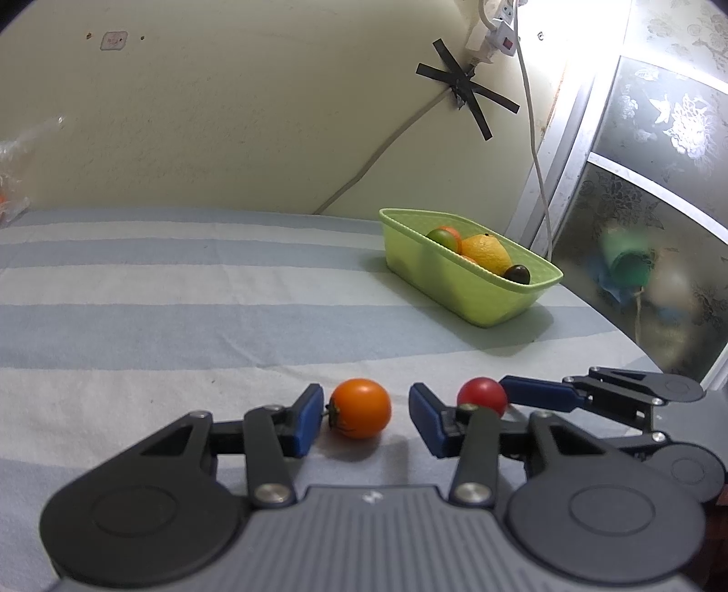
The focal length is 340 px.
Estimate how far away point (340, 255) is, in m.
0.341
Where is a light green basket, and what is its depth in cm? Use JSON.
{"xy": [466, 288], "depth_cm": 26.9}
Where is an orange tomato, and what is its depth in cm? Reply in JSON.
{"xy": [360, 408], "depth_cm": 14.4}
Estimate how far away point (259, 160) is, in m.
0.387
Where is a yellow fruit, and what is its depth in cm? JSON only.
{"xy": [483, 249], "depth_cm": 30.6}
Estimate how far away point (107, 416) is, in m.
0.115
